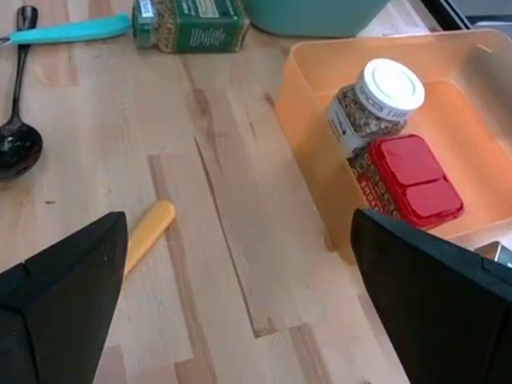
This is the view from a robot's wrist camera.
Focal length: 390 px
[INFO] the jar at (373, 106) est. width: 1.9 inches
[INFO] real length of the jar at (373, 106): 2.7 inches
